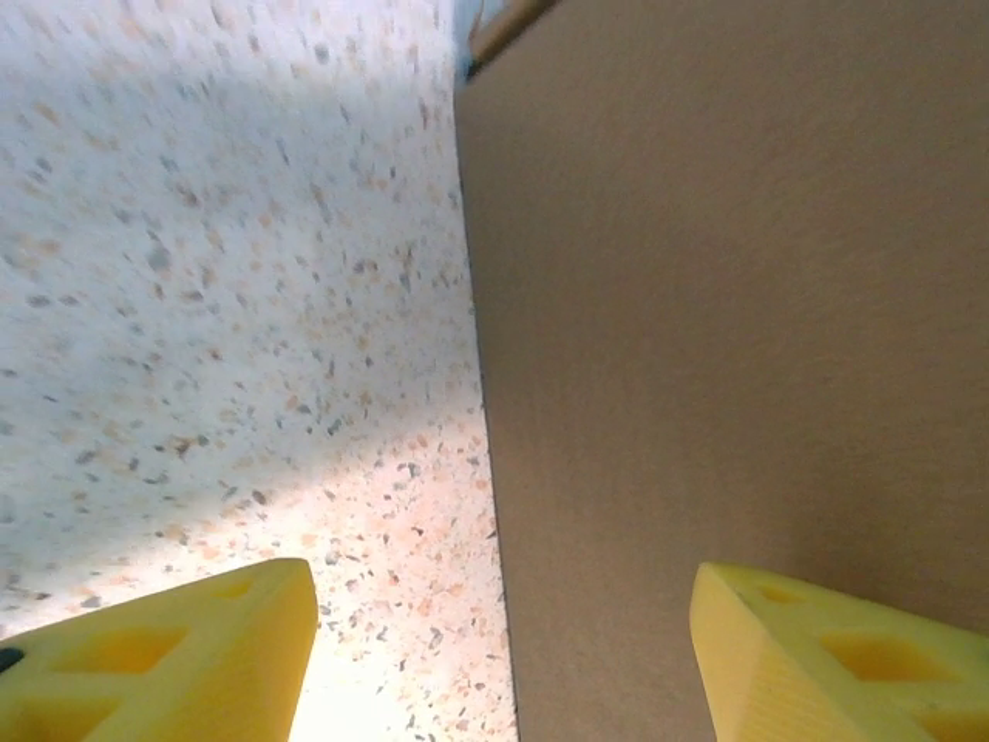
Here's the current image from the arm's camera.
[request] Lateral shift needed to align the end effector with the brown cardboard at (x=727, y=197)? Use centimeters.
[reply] I'd say 3.4 cm right.
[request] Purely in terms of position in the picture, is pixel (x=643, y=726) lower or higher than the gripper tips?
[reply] Pixel (x=643, y=726) is lower in the picture.
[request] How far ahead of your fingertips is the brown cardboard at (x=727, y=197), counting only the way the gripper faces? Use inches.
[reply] Roughly 1.1 in.
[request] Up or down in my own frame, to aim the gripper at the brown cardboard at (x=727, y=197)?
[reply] The gripper should go up.
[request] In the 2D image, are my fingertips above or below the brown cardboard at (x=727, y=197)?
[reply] In the 2D image, the fingertips are below the brown cardboard at (x=727, y=197).
